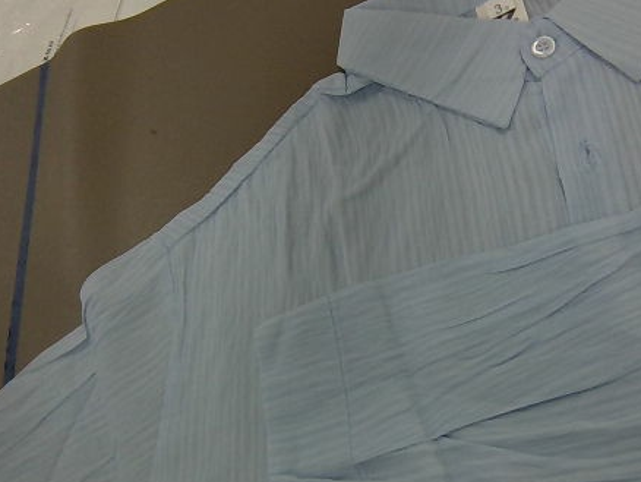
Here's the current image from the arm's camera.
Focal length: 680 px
[request] Tell me how far into the scene point column 584, row 472 sits, measured from the camera. Round it.
[reply] Its depth is about 10 inches.
[request] Tell me how far into the scene point column 351, row 8 sits, measured from the camera. Round it.
[reply] Its depth is about 17 inches.
[request] Tell me how far into the scene point column 284, row 62 sits, measured from the camera. Round it.
[reply] Its depth is about 17 inches.
[request] Tell me how far into the scene point column 246, row 173 sits, measured from the camera. Round it.
[reply] Its depth is about 17 inches.
[request] Tell me how far into the scene point column 420, row 424 sits, measured from the camera. Round it.
[reply] Its depth is about 12 inches.
[request] Tell me how far into the scene point column 129, row 129 sits, measured from the camera. Round it.
[reply] Its depth is about 20 inches.
